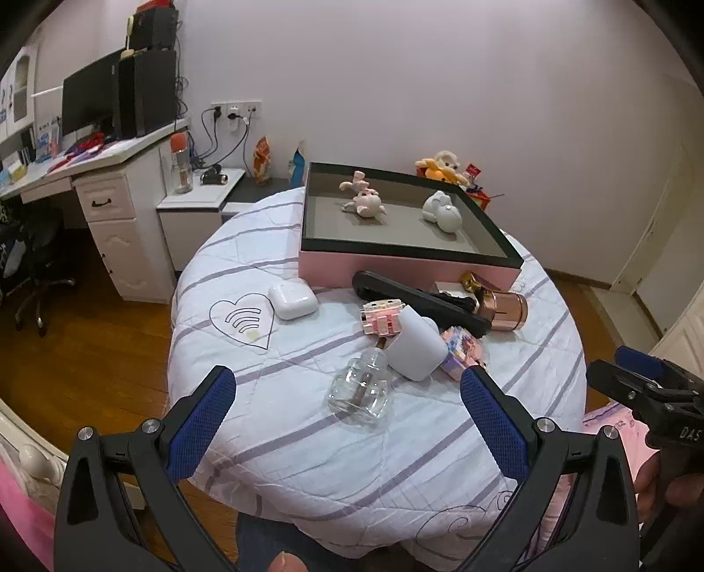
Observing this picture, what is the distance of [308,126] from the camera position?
3.530 feet

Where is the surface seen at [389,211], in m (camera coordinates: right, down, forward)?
(0.075, -0.130, 0.443)

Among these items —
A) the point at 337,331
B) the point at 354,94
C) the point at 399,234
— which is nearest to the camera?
the point at 337,331

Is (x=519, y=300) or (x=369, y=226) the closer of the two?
(x=519, y=300)

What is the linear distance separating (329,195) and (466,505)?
1.528 feet

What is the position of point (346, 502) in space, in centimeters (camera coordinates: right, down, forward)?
(0.1, 15.0, 14.8)

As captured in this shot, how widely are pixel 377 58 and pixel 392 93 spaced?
0.610 feet

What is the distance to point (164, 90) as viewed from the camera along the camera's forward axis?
0.71m

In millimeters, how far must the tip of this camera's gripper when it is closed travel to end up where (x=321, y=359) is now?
104

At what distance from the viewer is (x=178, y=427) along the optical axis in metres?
0.06

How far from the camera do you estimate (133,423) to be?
67.3 cm

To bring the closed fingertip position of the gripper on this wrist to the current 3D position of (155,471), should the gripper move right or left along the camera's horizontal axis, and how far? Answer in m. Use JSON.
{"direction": "left", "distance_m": 0.048}

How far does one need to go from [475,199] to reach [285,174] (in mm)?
914

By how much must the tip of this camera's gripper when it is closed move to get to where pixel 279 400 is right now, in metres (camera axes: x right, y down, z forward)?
(-0.051, 0.053, 0.065)

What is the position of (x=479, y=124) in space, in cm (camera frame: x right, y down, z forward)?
(66.9, -82.1, 105.1)

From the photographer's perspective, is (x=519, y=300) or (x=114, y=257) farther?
(x=114, y=257)

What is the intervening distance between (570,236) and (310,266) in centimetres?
217.4

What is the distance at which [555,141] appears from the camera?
1043 millimetres

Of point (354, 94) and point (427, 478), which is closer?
point (427, 478)

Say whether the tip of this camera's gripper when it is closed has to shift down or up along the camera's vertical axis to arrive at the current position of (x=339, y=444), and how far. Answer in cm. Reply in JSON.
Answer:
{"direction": "down", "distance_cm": 8.0}

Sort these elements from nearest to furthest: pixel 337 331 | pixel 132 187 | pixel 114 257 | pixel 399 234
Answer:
1. pixel 337 331
2. pixel 399 234
3. pixel 132 187
4. pixel 114 257

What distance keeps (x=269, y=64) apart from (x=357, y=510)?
137.3 centimetres

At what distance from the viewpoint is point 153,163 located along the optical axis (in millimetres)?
783

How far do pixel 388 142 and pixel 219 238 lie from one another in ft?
3.58

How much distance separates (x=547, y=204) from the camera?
134.8 centimetres

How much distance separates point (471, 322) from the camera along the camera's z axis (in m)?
0.25

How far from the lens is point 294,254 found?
327mm
